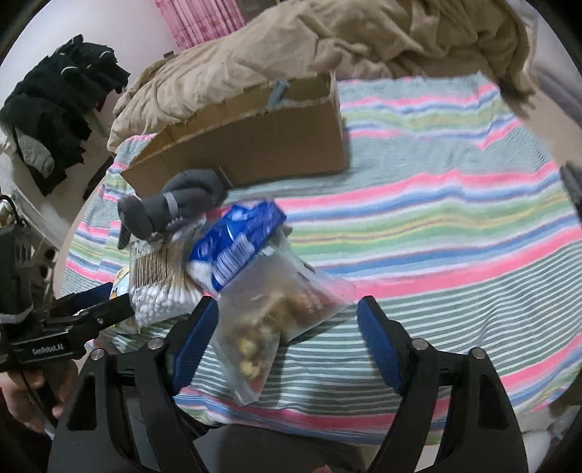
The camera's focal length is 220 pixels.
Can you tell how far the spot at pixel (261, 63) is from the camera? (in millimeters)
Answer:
316 mm.
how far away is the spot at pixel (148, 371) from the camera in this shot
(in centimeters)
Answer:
5.4 cm.
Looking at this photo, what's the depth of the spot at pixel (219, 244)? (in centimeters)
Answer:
13.8 cm.
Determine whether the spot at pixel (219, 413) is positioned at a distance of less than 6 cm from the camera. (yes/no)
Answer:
No.
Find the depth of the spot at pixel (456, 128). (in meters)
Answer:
0.204 m.
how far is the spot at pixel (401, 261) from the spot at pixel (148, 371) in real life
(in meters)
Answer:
0.144 m.
